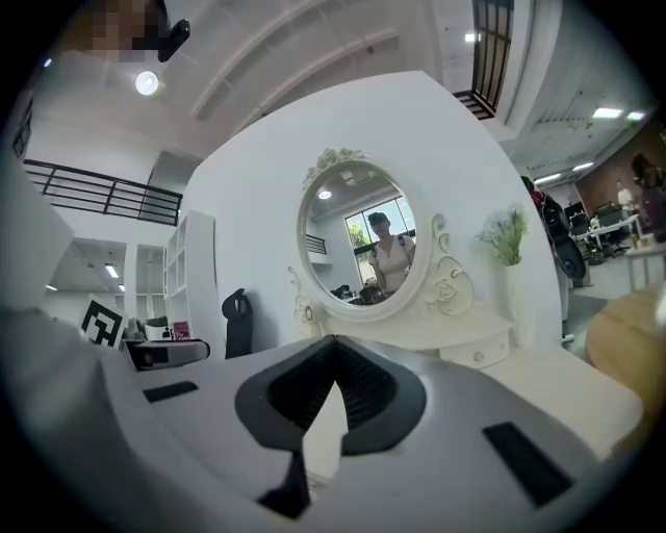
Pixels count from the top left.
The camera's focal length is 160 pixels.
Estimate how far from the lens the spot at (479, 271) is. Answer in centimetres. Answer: 37.0 cm
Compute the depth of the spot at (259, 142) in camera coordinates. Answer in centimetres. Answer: 100.0 cm
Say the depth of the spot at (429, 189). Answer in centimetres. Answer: 45.0 cm
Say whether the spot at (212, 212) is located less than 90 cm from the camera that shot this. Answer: Nope
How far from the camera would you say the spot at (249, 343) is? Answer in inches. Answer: 24.2 in
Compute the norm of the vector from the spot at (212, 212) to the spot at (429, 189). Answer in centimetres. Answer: 176.2 cm
